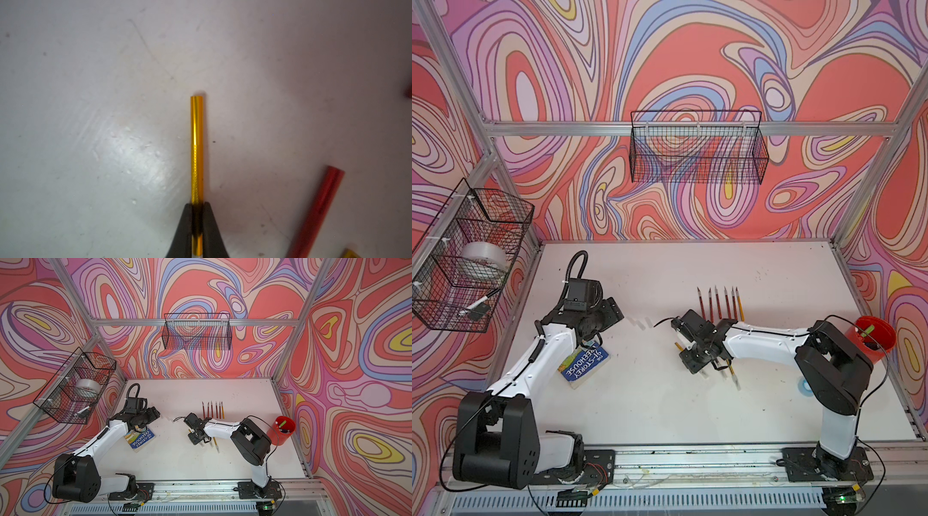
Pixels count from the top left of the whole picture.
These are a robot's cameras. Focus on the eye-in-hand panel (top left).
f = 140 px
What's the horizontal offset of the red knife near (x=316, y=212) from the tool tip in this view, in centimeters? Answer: 7.4 centimeters to the right.
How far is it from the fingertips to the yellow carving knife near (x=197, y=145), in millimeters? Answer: 42 millimeters.
